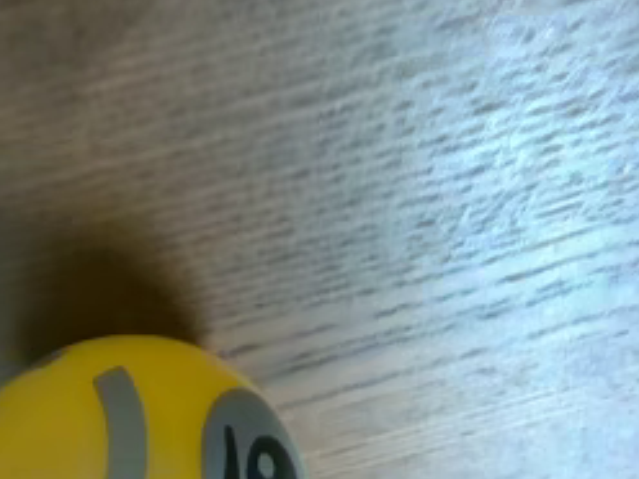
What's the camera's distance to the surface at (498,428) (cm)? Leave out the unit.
19.1

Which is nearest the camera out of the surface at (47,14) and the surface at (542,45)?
surface at (47,14)

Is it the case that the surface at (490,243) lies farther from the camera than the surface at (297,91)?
Yes.

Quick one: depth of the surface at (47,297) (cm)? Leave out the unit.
13.5

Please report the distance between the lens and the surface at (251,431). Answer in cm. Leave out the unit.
12.7

